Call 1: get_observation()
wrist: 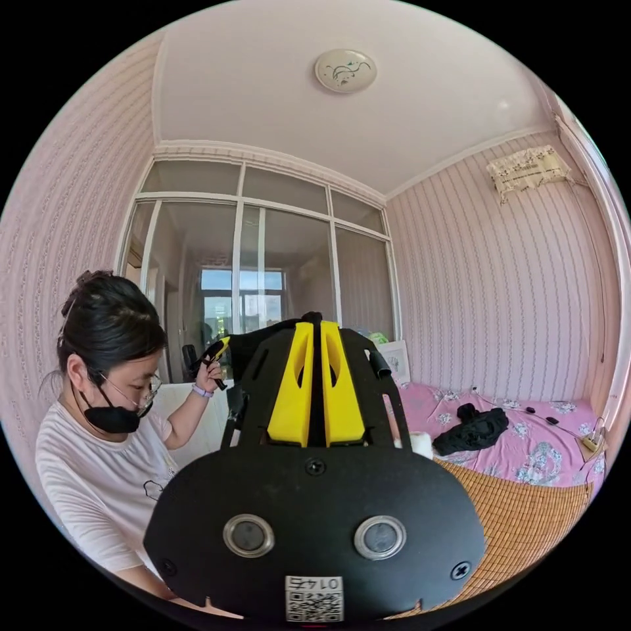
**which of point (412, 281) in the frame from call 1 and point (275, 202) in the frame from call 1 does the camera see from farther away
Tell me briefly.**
It's point (412, 281) in the frame from call 1.

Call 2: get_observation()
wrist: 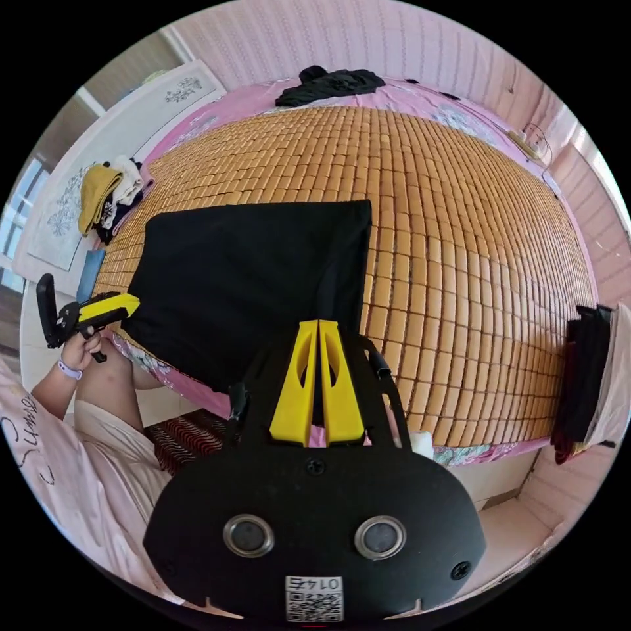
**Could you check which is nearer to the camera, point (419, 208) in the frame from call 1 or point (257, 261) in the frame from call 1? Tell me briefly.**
Point (257, 261) in the frame from call 1, by the look of it.

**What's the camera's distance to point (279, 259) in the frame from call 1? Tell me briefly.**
Somewhere near 168 cm.

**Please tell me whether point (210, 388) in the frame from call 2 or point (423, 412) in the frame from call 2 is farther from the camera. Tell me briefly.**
The more distant is point (210, 388) in the frame from call 2.

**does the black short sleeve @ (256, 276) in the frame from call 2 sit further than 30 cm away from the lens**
No

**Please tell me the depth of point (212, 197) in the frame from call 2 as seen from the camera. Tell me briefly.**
Estimated at 32 cm.

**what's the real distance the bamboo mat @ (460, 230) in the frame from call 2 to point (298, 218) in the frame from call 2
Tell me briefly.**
That's roughly 27 cm.

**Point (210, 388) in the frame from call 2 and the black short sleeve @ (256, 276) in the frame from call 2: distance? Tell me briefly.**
roughly 18 cm

